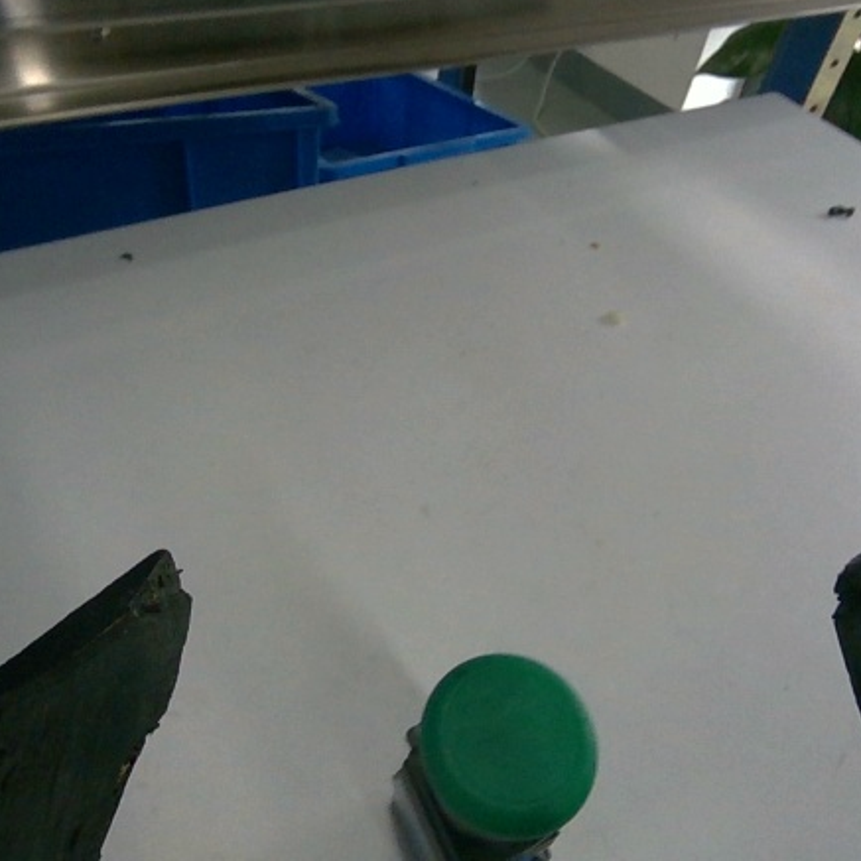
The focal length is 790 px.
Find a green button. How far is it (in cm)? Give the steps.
Location: (503, 753)
Edge pixels: (440, 685), (573, 817)
Size in pixels = √((573 - 440)² + (817 - 685)²) = 187 px
Real size ≈ 3.6 cm
Depth = focal length · real size / size in pixels = 790 · 3.6 / 187 = 15.2 cm
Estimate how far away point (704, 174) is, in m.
0.503
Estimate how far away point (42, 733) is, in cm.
7.5
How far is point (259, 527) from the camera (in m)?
0.278
